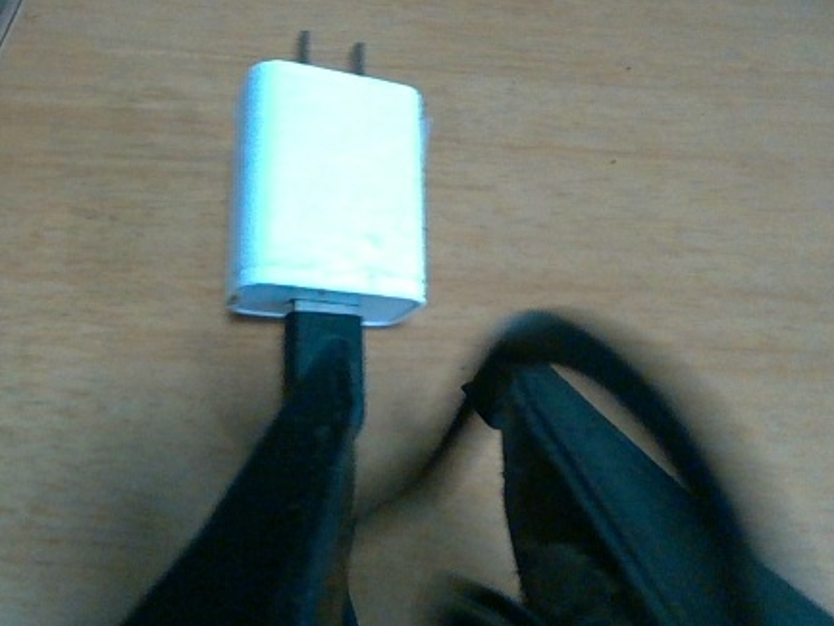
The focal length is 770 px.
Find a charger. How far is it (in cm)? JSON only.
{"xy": [324, 197], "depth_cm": 15.7}
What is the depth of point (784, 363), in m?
0.17
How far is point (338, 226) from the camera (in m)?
0.15
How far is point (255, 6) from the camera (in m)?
0.25
